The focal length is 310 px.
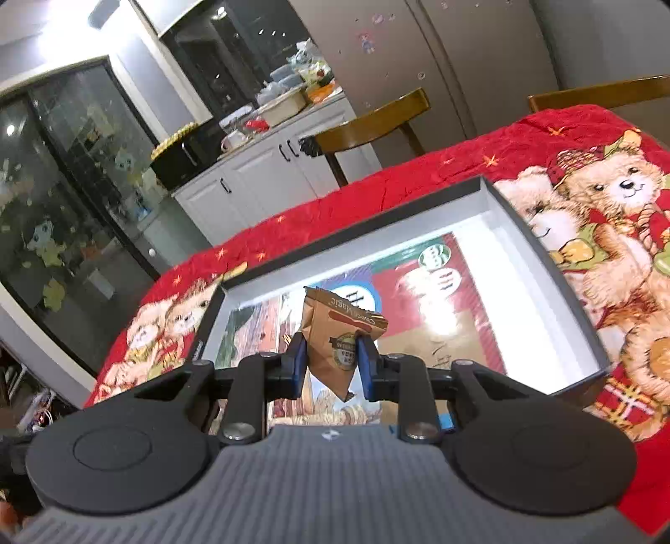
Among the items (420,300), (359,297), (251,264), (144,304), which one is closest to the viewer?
(420,300)

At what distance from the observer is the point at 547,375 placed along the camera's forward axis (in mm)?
138

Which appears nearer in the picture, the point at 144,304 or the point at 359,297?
the point at 359,297

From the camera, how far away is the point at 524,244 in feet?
0.648

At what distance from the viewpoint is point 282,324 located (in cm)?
29.7

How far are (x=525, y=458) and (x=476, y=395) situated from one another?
26mm

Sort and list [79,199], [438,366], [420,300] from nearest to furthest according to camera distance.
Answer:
[438,366], [420,300], [79,199]

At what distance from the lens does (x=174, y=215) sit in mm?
2093

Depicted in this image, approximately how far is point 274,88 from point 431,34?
937 mm

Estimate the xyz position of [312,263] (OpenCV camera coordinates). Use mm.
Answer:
(-20, -2, 326)

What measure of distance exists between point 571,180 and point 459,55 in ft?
3.354

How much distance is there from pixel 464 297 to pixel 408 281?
55 millimetres

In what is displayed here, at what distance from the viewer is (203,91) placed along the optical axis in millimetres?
1863

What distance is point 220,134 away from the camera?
1.857 m

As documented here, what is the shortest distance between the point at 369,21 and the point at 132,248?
68.14 inches

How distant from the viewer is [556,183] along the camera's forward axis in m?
0.245

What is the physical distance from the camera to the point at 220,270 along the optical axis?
0.494m

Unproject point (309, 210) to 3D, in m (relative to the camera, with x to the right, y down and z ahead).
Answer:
(-0.034, -0.087, 0.482)

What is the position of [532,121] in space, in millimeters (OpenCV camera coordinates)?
(296, -214, 354)

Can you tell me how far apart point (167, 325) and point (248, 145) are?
4.735ft

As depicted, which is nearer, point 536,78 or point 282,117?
point 536,78

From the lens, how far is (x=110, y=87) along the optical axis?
160.2cm

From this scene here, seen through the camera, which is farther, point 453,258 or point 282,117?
point 282,117
